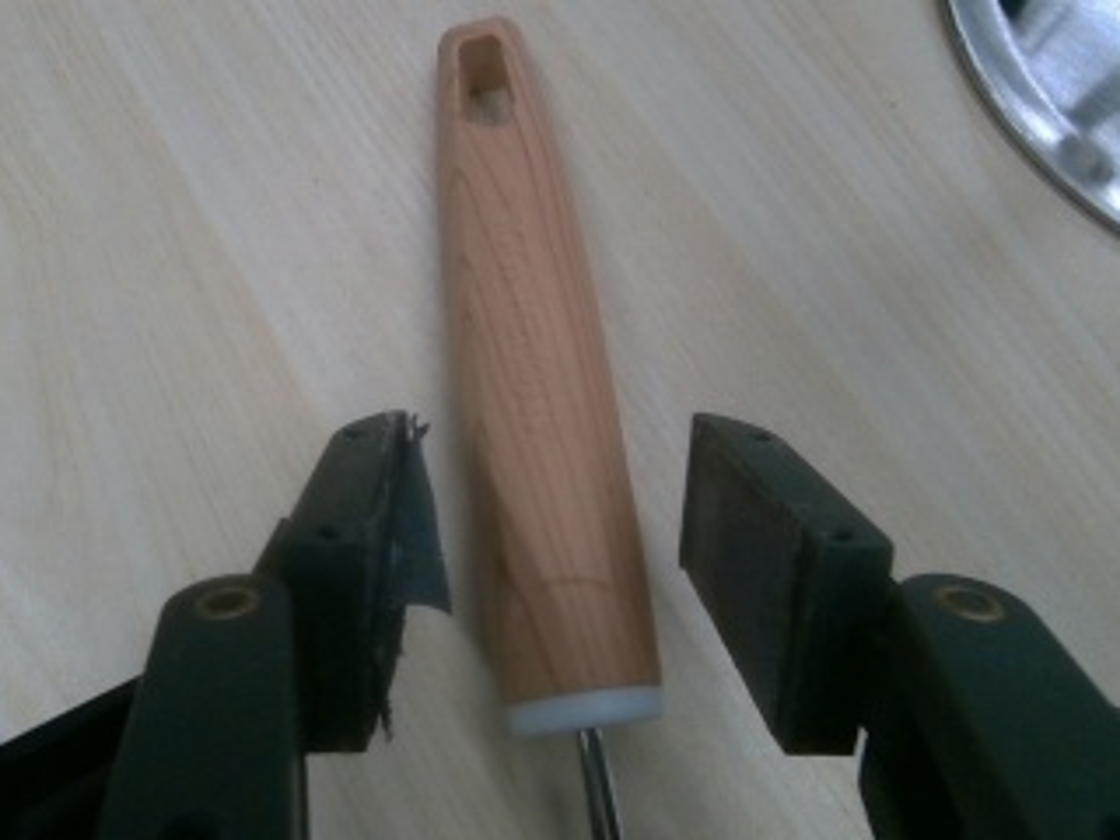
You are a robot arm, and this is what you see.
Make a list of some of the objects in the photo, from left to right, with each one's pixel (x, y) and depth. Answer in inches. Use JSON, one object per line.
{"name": "round metal object", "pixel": [239, 600], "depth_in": 3.1}
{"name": "wooden handle utensil", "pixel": [568, 607], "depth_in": 3.9}
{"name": "round metal object", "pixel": [971, 603], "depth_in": 3.1}

